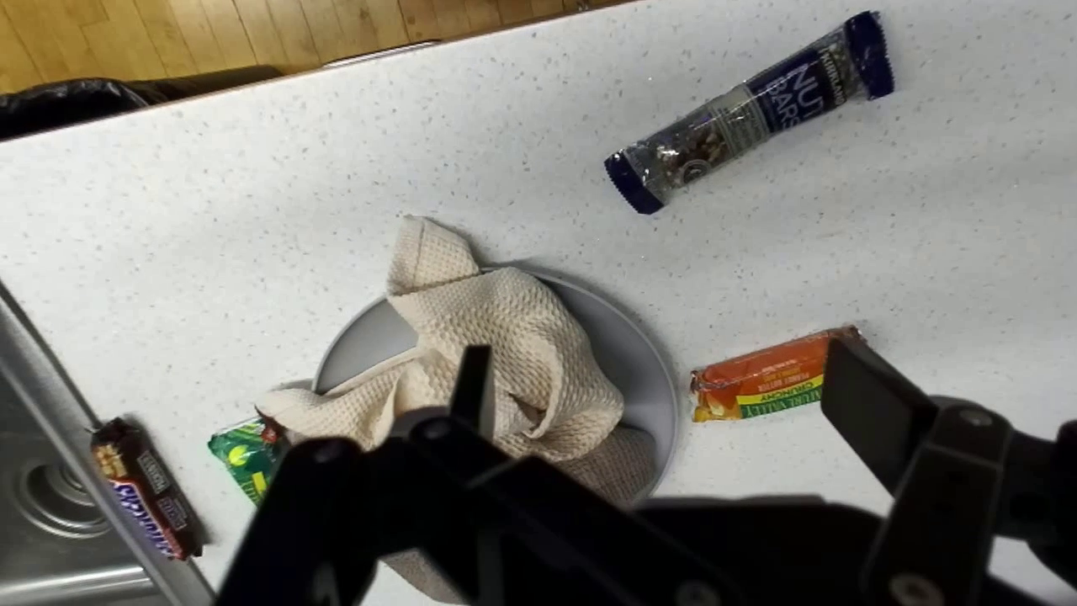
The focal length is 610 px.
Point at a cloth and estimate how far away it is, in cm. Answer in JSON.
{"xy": [465, 305], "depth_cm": 36.4}
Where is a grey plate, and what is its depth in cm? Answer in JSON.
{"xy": [375, 337], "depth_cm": 42.1}
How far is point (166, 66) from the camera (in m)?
1.184
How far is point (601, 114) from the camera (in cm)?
36.2
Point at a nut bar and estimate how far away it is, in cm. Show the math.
Location: (144, 486)
Endpoints: (103, 426), (189, 555)
Size in pixels = sqrt((189 - 103)^2 + (555 - 426)^2) = 155 px
True size: about 12.5 cm
Depth = focal length * true size / size in pixels = 610 * 12.5 / 155 = 49.2 cm
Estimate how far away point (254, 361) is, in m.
0.438
